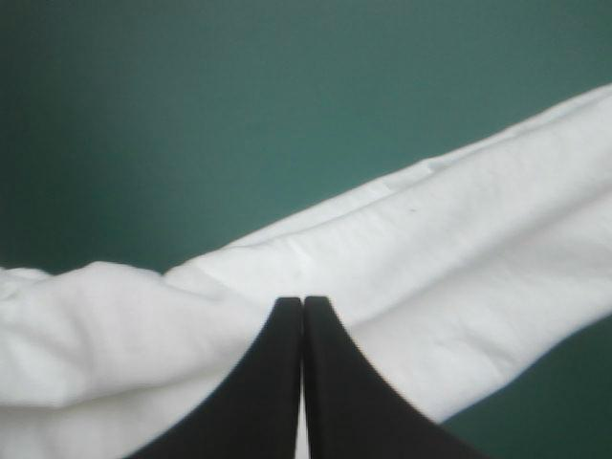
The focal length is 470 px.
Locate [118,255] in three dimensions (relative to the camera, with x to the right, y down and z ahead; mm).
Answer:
(-91, 25, 235)

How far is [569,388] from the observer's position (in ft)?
0.828

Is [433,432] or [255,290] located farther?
[255,290]

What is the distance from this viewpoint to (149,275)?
234mm

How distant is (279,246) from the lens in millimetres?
246

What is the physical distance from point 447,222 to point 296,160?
0.090m

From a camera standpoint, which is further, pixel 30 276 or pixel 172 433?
pixel 30 276

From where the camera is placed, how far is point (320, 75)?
27.4 cm

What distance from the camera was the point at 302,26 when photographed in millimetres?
279

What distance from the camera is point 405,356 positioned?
0.242 meters

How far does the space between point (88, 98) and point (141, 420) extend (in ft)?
0.535

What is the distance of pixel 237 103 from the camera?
263mm

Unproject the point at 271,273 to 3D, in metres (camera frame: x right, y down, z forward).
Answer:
(-0.016, 0.034, 0.242)

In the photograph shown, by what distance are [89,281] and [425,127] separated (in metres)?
0.199

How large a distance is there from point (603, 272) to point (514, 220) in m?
0.056

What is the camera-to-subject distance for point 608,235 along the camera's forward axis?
0.861 feet

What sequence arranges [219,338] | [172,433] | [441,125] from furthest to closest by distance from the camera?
[441,125] → [219,338] → [172,433]

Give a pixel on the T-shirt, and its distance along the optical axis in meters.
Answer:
(430, 288), 0.254 meters
